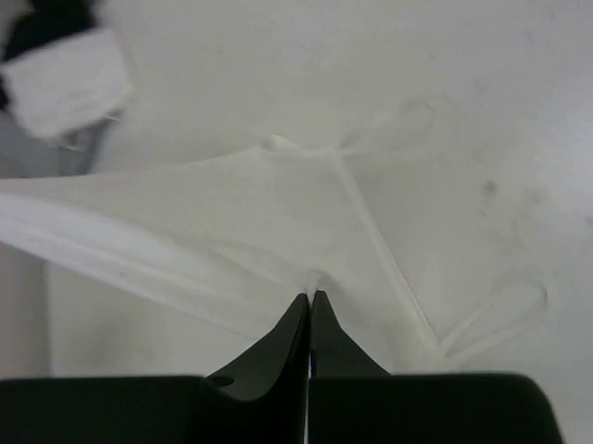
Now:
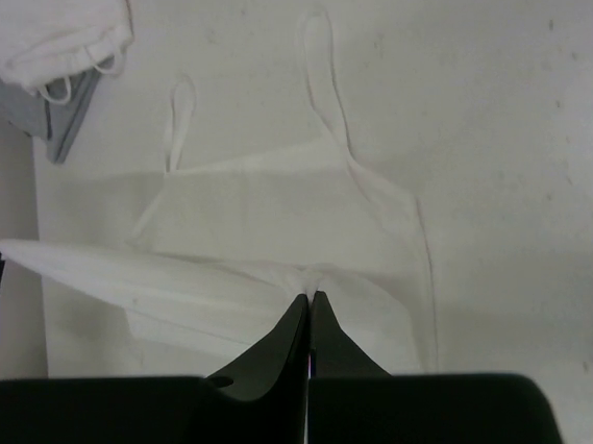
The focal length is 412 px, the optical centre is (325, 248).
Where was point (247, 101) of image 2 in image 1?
[230, 112]
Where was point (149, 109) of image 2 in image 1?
[152, 140]
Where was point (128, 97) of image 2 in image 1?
[133, 135]
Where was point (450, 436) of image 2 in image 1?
on the gripper
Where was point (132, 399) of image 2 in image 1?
on the gripper
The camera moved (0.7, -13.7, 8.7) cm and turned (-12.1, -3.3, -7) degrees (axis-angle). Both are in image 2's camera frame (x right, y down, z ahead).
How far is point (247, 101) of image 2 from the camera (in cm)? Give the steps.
In image 1: (230, 112)
Lens distortion: small
Corrected for the turn = (230, 112) rotated by (12.1, 3.3, 7) degrees = (271, -2)
Shift in y = -2 - 101 = -103 px
Pixels from centre = -2 - 248 = -250 px
Depth = (focal length * move down - pixels from centre * move ahead) / shift = (412 * (-13.7) - (-250) * 8.7) / (-103) = (-5644.4 - (-2175)) / (-103) = -3469.4 / (-103) = 33.7 cm
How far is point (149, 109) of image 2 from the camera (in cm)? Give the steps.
In image 1: (152, 140)
Lens distortion: small
Corrected for the turn = (152, 140) rotated by (12.1, 3.3, 7) degrees = (186, 23)
Shift in y = 23 - 109 = -86 px
Pixels from centre = 23 - 248 = -225 px
Depth = (focal length * move down - pixels from centre * move ahead) / shift = (412 * (-13.7) - (-225) * 8.7) / (-86) = (-5644.4 - (-1957.5)) / (-86) = -3686.9 / (-86) = 42.9 cm
